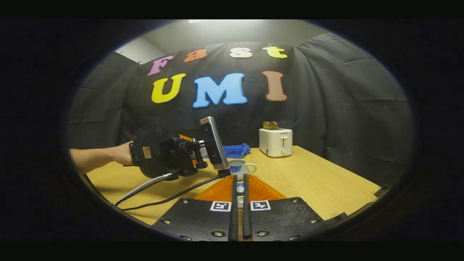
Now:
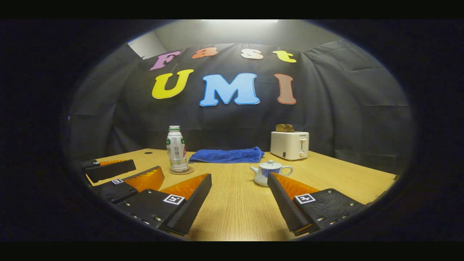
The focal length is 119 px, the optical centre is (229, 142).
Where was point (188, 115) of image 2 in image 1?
[183, 116]
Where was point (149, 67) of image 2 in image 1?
[146, 73]
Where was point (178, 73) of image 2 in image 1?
[172, 78]
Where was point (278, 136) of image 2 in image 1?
[263, 133]
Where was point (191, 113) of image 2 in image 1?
[186, 114]
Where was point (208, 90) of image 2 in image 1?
[199, 92]
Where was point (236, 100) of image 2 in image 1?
[225, 100]
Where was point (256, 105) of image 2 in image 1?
[244, 104]
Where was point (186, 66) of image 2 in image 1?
[179, 70]
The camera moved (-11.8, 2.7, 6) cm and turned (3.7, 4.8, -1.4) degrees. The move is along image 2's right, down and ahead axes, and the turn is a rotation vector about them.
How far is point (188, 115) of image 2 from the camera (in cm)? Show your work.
In image 1: (183, 116)
Lens distortion: too large to triangulate
Estimated depth ≈ 68.1 cm
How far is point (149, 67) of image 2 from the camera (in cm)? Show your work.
In image 1: (146, 73)
Lens distortion: too large to triangulate
Estimated depth ≈ 64.2 cm
